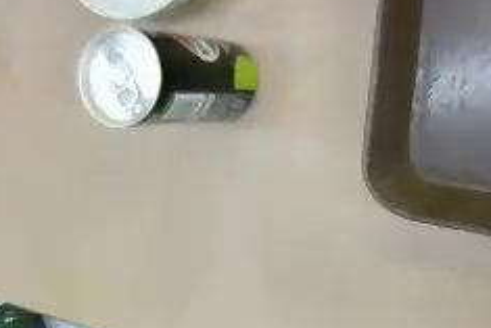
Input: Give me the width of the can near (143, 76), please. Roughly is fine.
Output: 46 millimetres
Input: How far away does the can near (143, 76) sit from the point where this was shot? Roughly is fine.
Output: Around 372 millimetres.
